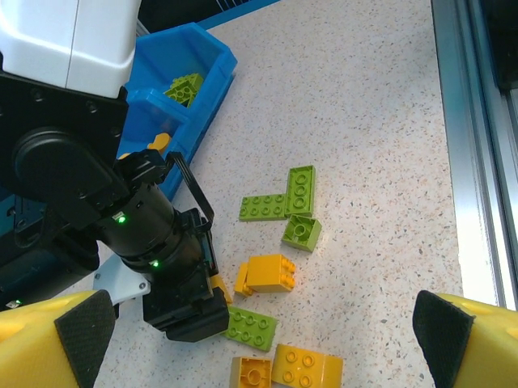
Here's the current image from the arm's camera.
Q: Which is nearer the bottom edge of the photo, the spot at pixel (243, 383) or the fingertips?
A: The spot at pixel (243, 383) is closer to the bottom edge than the fingertips.
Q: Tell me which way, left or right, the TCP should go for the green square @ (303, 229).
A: Right for the green square @ (303, 229).
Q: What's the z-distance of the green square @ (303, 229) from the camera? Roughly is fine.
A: Close to 347 millimetres.
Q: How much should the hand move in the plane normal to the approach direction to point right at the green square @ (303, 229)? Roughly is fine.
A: Move 43 millimetres to the right and 120 millimetres down.
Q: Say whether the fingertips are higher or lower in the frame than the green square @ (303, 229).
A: The fingertips are lower in the frame.
